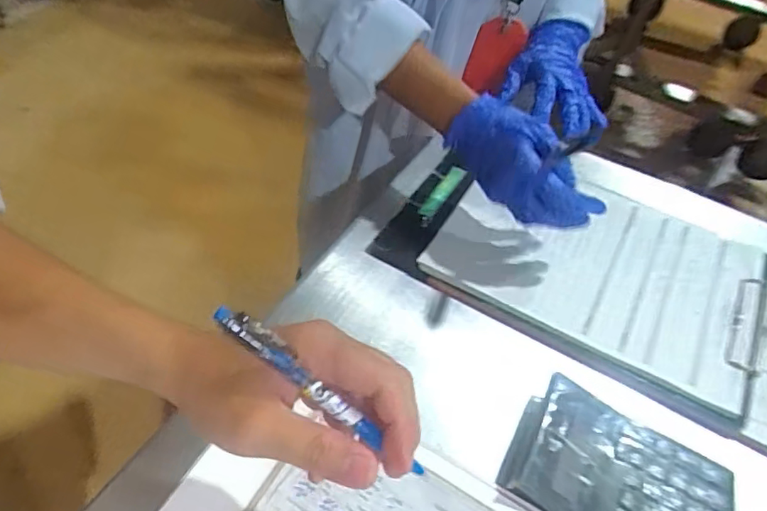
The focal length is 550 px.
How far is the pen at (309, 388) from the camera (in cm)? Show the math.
Edges: (219, 306), (382, 444)
Physical size across the line of sight ≈ 10.4 cm
Apparent size = √((382 − 219)² + (444 − 306)²) = 214 px
Distance from the camera = focal length × physical size ÷ apparent size = 550 × 10.4 ÷ 214 = 26.7 cm
